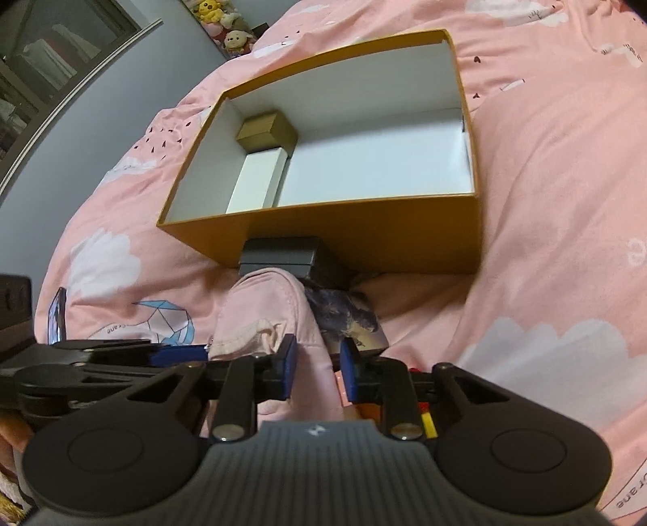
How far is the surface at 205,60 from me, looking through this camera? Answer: About 158.8 cm from the camera.
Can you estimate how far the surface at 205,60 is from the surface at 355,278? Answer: I get 211.1 cm.
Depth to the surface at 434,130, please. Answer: Depth: 30.5 cm.
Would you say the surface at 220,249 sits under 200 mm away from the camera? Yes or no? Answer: No
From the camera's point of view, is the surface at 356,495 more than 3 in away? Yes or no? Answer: No
